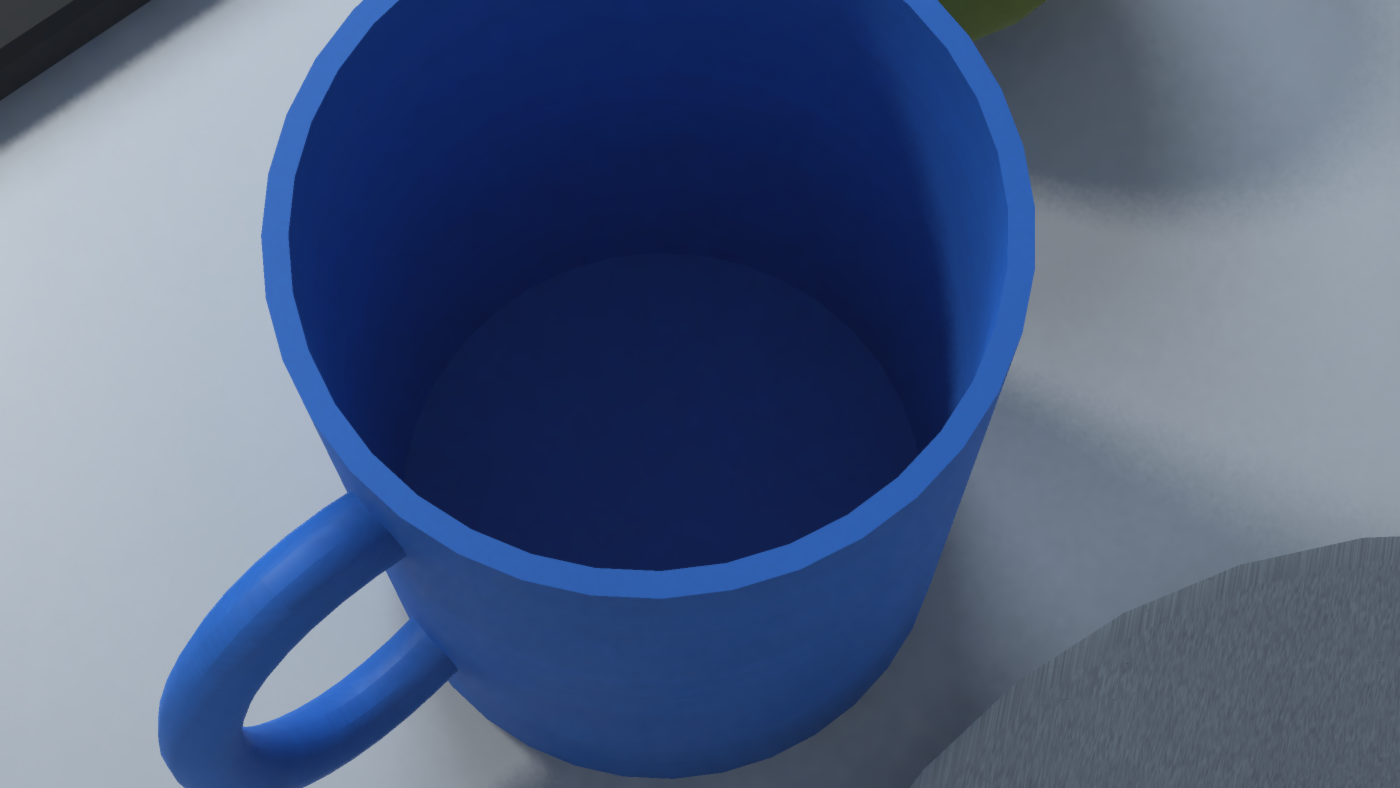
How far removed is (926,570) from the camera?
1.049ft

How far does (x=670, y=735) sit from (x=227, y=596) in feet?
0.25

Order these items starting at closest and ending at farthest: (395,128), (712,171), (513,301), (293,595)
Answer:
(293,595) < (395,128) < (712,171) < (513,301)

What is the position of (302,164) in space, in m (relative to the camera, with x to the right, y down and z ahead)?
(-0.045, -0.026, 0.272)

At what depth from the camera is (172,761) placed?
0.944 ft

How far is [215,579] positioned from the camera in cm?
37.0

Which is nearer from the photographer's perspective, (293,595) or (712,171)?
(293,595)

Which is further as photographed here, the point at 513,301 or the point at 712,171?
the point at 513,301

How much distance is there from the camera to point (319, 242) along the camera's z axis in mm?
287

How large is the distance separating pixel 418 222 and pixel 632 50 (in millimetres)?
38

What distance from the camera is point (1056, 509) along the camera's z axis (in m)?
0.37

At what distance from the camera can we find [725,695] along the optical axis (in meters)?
0.31

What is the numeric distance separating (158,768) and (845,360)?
121 millimetres

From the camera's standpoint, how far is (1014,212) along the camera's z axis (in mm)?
268

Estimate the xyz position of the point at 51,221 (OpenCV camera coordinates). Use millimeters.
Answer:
(-104, -28, 389)

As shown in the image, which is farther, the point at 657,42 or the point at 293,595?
the point at 657,42

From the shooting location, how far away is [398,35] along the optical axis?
28.3 centimetres

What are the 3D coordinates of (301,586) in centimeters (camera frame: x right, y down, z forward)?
(-4.4, 2.1, 27.0)

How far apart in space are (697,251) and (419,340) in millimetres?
50

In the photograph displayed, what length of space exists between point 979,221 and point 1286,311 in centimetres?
11.3

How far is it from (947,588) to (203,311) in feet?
0.41

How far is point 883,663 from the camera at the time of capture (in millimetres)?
355

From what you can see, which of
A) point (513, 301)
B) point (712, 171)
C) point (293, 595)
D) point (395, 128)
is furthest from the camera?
point (513, 301)
